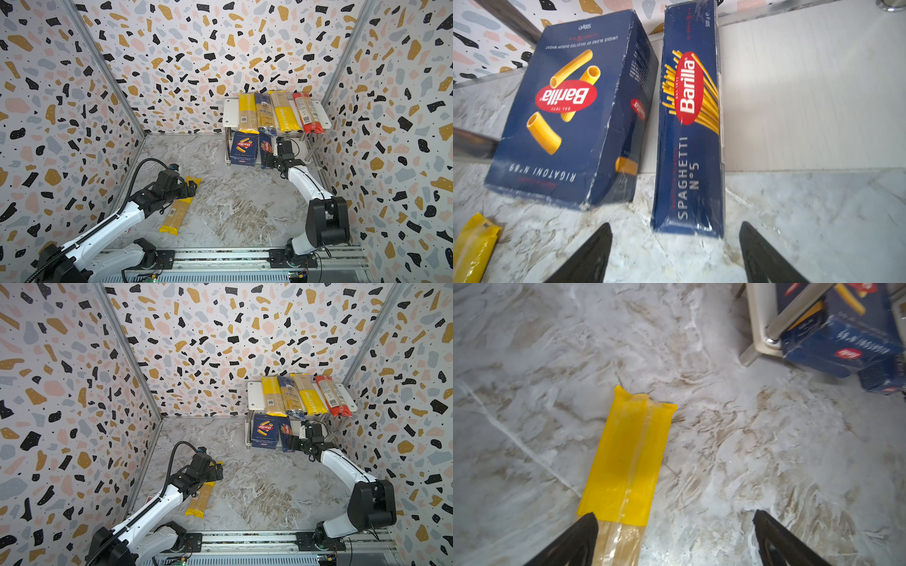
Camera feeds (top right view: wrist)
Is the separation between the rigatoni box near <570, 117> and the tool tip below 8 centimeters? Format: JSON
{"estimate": false}
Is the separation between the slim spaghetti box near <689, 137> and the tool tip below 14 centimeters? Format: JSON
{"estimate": true}
